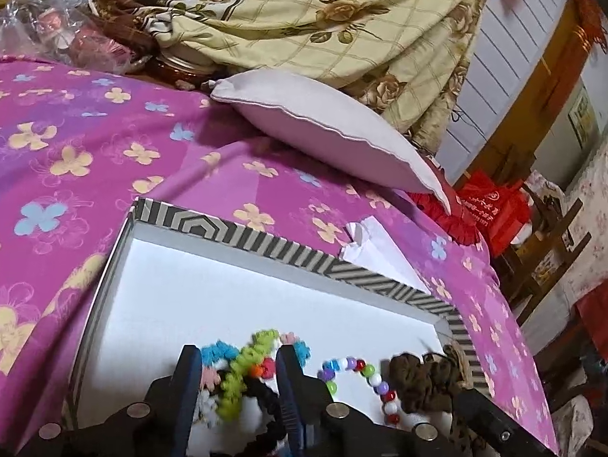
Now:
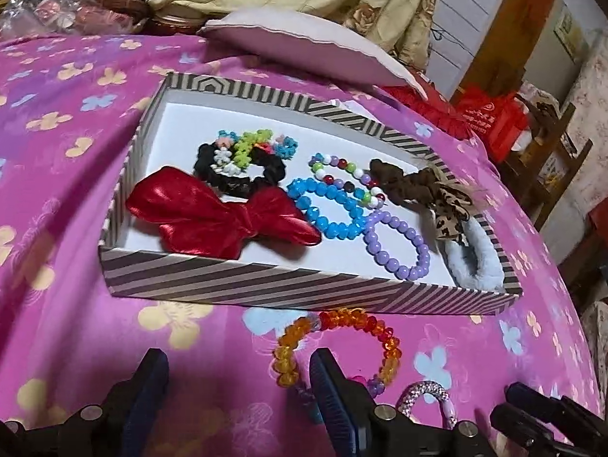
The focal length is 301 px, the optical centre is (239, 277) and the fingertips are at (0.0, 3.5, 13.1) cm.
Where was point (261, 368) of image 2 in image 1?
out of view
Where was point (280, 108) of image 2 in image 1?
[292, 268]
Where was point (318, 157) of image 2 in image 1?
[333, 365]
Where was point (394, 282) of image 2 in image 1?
out of view
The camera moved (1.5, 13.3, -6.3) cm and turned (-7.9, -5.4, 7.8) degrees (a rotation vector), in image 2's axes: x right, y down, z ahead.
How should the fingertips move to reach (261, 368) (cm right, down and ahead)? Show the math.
Same point in image 1: out of view, so can't triangulate
Depth ~ 14.0 cm
Right of the camera ~ 1.1 cm
Down from the camera ~ 4.4 cm
From the fingertips = (right, down, depth) - fingertips = (1.1, 4.4, 14.0) - (0.0, 3.5, 13.1) = (1.1, 0.9, 0.9) cm
Between the fingers? maybe
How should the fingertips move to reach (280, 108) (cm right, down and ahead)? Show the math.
Same point in image 1: (292, 268)
Lens distortion: too large to triangulate
Depth ~ 27.8 cm
Right of the camera ~ 4.3 cm
Down from the camera ~ -17.7 cm
From the fingertips = (right, down, depth) - fingertips = (4.3, -17.7, 27.8) - (0.0, 3.5, 13.1) = (4.3, -21.2, 14.7) cm
Between the fingers? no
